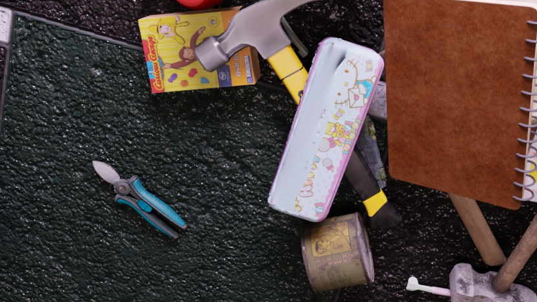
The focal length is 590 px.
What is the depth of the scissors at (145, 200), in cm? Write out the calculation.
Edges: (94, 160), (178, 237)
True size parallel to the image plane ≈ 15.2 cm
Apparent size = √((178 − 94)² + (237 − 160)²) = 114 px
Depth = focal length × true size / apparent size = 590 × 15.2 / 114 = 78.7 cm
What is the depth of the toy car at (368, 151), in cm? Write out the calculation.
Edges: (365, 117), (382, 188)
True size parallel to the image plane ≈ 9.1 cm
Apparent size = √((382 − 365)² + (188 − 117)²) = 73 px
Depth = focal length × true size / apparent size = 590 × 9.1 / 73 = 73.5 cm
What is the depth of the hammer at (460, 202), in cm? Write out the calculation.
Edges: (375, 95), (504, 262)
True size parallel to the image plane ≈ 26.1 cm
Apparent size = √((504 − 375)² + (262 − 95)²) = 211 px
Depth = focal length × true size / apparent size = 590 × 26.1 / 211 = 73.0 cm
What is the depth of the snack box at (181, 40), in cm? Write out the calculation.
Edges: (145, 62), (256, 50)
True size parallel to the image plane ≈ 13.4 cm
Apparent size = √((256 − 145)² + (62 − 50)²) = 112 px
Depth = focal length × true size / apparent size = 590 × 13.4 / 112 = 70.6 cm
